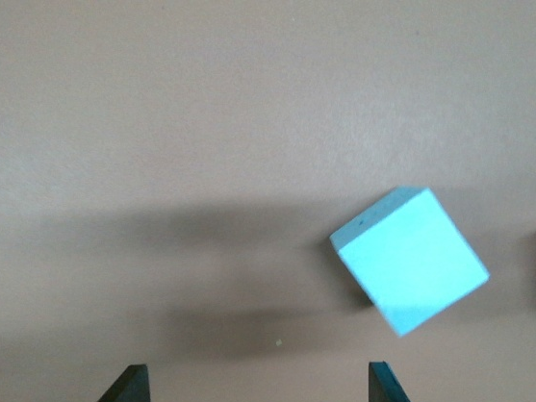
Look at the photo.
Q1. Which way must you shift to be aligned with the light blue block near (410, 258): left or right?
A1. right

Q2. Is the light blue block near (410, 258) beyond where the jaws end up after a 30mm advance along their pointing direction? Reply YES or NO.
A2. YES

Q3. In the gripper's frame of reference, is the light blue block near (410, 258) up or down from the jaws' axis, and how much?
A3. up: 41mm

